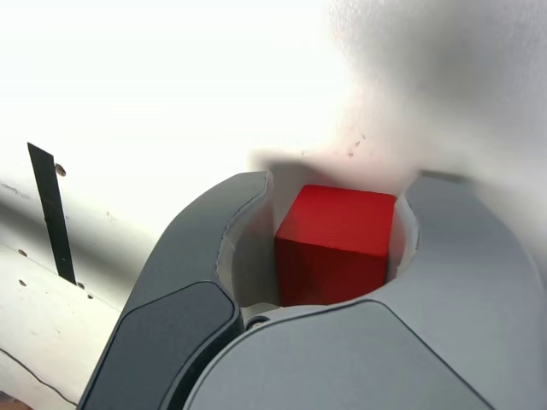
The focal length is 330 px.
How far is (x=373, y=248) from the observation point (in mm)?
110

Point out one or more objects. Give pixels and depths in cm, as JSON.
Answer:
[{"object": "straight black strip", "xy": [51, 213], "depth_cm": 24.9}, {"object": "red cube", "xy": [335, 243], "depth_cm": 11.3}]

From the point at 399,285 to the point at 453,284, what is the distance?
0.01m

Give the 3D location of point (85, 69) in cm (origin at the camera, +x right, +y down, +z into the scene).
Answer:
(-9.0, -6.6, 16.0)

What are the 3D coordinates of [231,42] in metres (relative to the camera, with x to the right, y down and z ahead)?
(-0.015, -0.063, 0.128)

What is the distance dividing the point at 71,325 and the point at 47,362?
20.4cm

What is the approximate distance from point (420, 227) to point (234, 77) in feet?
0.31

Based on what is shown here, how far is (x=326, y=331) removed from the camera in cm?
5.8

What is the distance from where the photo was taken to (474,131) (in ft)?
0.38

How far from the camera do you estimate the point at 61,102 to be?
0.589 ft

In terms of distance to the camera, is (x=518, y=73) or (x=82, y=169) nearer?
(x=518, y=73)

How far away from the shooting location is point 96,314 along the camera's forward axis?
32.8 centimetres

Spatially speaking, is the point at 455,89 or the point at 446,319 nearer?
the point at 446,319

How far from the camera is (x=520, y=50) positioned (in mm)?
98

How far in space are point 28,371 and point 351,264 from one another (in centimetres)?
70.5

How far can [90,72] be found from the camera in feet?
0.53

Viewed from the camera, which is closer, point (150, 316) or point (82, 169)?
point (150, 316)

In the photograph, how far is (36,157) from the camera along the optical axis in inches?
8.53
